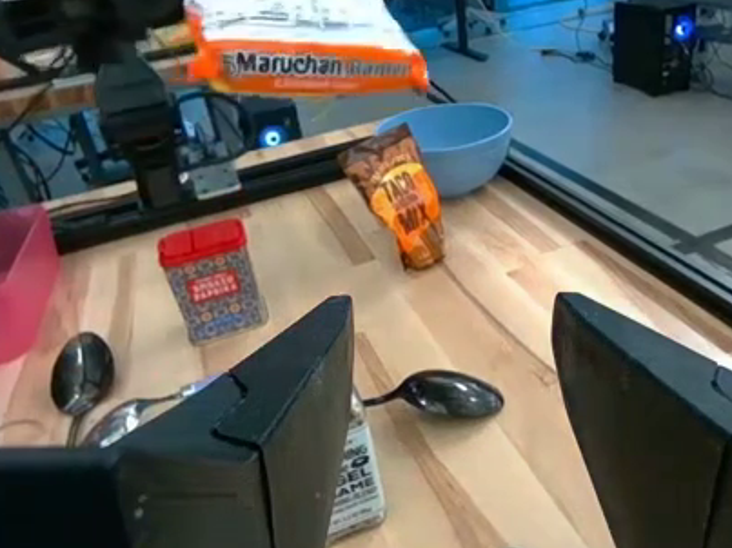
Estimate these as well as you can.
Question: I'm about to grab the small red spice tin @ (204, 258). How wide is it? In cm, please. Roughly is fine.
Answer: 6cm.

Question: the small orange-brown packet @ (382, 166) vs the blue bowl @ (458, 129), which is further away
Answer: The blue bowl.

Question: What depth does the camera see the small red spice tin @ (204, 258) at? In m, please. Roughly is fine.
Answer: 0.44m.

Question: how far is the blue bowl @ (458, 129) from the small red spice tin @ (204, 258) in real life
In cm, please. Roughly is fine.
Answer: 36cm.

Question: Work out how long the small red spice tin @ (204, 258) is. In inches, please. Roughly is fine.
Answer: 3in.

